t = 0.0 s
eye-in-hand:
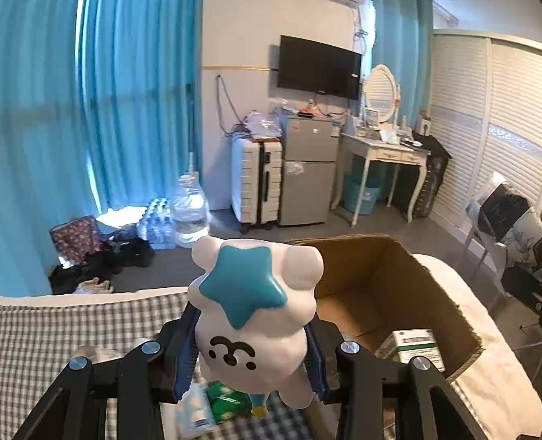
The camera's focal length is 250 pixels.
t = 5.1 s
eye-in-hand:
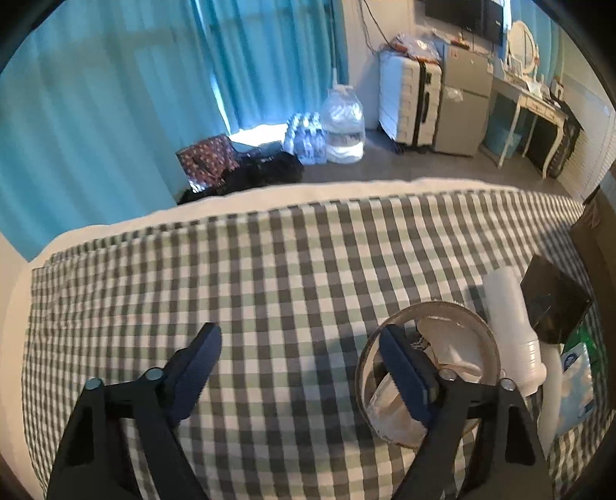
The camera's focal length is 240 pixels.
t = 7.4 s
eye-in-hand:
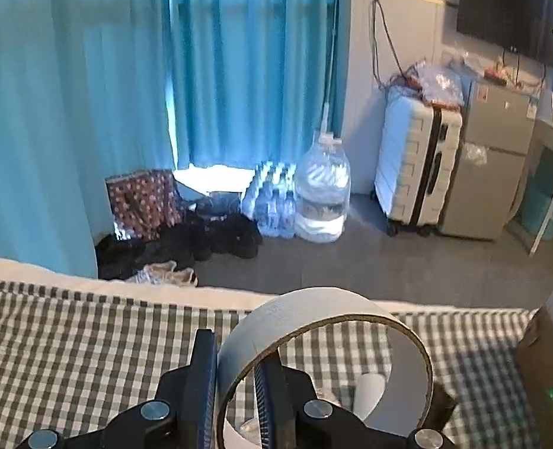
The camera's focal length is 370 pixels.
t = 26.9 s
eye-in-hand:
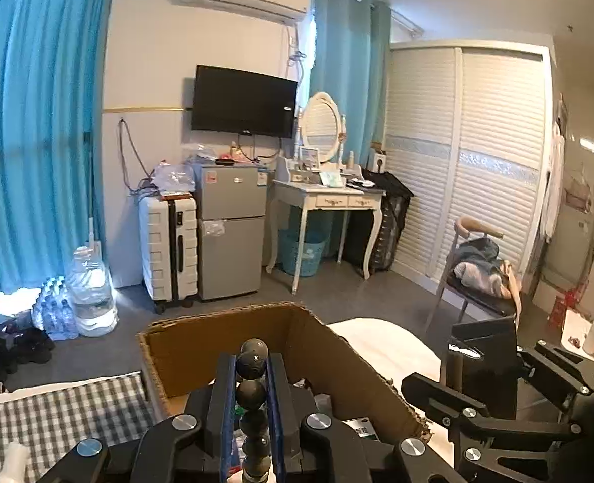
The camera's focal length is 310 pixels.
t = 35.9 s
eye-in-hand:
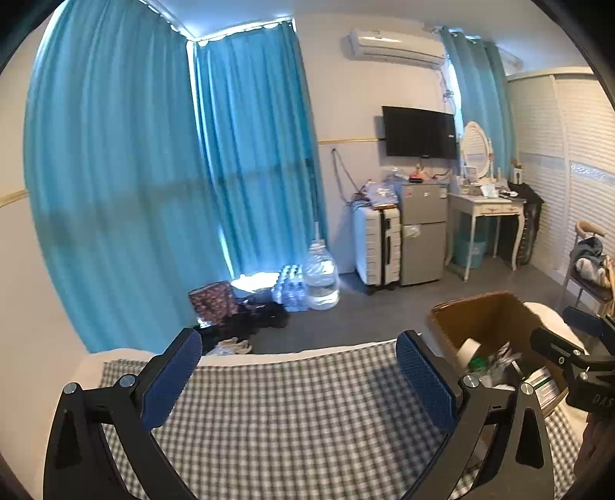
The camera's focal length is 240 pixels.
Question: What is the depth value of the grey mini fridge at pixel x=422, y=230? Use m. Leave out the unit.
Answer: 1.55

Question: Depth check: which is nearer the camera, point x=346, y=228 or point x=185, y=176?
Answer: point x=185, y=176

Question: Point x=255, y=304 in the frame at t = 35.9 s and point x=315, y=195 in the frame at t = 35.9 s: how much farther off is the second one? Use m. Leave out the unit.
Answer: 0.25

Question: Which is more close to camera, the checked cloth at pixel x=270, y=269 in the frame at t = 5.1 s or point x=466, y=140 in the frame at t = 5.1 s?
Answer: checked cloth at pixel x=270, y=269 in the frame at t = 5.1 s

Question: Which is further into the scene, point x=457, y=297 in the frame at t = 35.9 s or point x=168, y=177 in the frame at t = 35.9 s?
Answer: point x=457, y=297 in the frame at t = 35.9 s

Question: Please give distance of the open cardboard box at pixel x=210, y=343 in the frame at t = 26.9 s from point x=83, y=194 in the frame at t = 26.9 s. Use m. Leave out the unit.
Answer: 1.71

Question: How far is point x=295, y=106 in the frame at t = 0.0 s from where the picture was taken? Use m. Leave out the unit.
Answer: 1.84

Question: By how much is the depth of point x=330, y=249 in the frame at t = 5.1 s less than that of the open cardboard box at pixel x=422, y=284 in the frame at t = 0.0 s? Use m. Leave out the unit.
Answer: 0.16

